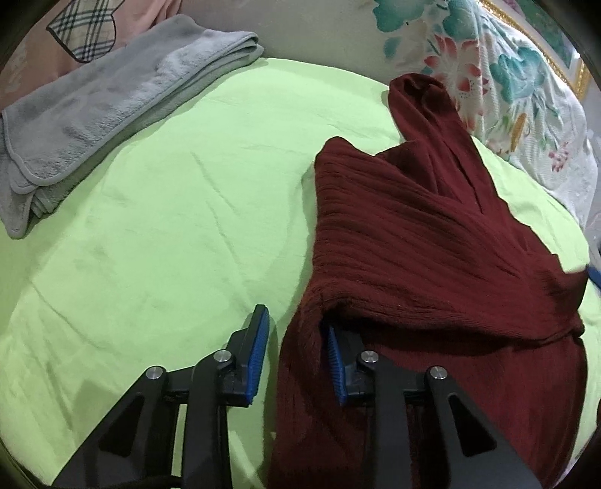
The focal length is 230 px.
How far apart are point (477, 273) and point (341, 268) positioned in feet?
0.411

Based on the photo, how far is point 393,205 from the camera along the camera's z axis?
161 millimetres

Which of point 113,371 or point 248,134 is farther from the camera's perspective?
point 248,134

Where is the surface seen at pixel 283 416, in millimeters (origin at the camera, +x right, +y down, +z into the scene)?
(-5, 77, 91)

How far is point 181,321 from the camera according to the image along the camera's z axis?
110 mm

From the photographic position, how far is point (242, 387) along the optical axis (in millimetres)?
68

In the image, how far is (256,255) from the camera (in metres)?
0.143

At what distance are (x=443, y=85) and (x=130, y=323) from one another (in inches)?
21.41

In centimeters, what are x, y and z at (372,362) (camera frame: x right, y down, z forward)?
(2.7, 3.8, 7.2)

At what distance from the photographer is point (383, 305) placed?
0.368 feet

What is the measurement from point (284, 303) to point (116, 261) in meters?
0.113

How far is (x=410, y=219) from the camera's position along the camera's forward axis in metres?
0.157

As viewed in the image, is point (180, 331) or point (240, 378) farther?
point (180, 331)

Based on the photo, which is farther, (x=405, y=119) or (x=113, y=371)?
(x=405, y=119)

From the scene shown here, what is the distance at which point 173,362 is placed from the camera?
0.318 feet

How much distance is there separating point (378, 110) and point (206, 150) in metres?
0.267

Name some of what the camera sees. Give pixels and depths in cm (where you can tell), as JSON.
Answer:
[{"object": "folded grey towel", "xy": [112, 109]}, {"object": "floral pillow", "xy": [506, 82]}, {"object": "light green bed sheet", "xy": [169, 225], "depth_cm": 14.2}, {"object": "dark red ribbed sweater", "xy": [413, 233], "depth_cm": 15.1}, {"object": "plaid heart", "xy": [82, 34]}]

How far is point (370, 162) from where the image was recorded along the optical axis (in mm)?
176
